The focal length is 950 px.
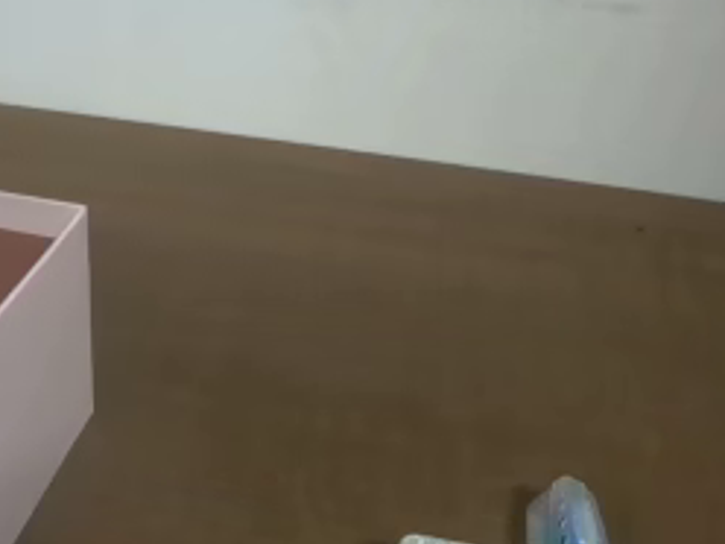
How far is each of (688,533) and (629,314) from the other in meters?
0.15

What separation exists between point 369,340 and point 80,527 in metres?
0.17

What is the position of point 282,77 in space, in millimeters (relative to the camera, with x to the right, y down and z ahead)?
(-53, -126, 610)

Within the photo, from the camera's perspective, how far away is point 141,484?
0.34 metres

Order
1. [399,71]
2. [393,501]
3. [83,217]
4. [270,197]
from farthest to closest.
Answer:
[399,71]
[270,197]
[393,501]
[83,217]

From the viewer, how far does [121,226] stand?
50.6cm

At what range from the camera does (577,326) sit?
1.567 feet

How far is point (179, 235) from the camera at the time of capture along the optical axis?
0.51m

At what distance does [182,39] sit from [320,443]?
1.083 ft

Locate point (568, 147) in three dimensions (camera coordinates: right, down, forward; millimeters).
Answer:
(130, -80, 619)

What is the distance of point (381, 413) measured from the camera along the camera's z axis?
398 millimetres

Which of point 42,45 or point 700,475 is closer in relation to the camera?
point 700,475

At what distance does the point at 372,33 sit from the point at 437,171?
97mm

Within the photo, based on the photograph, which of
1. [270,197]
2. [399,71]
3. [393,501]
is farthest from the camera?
[399,71]

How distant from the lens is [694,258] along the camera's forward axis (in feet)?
1.82

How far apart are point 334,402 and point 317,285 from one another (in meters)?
0.09

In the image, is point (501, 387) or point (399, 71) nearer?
point (501, 387)

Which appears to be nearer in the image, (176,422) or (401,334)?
(176,422)

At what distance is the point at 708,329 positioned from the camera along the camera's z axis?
19.32 inches

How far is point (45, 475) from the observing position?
0.33 meters

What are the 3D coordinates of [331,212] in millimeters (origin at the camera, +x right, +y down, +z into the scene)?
(-19, -35, 550)

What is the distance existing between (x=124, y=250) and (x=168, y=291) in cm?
4.5

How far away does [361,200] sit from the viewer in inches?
22.43
